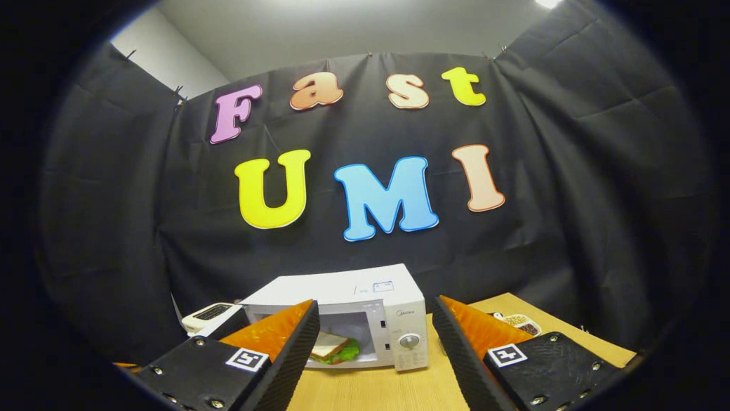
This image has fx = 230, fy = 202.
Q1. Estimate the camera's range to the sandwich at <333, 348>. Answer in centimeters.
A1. From the viewpoint of this photo, the sandwich at <333, 348> is 42.4 cm away.

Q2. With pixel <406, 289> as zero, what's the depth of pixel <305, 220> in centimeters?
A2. The depth gap between pixel <406, 289> and the farther pixel <305, 220> is 35.2 cm.

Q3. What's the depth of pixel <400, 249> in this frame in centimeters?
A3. The picture puts pixel <400, 249> at a depth of 79.0 cm.

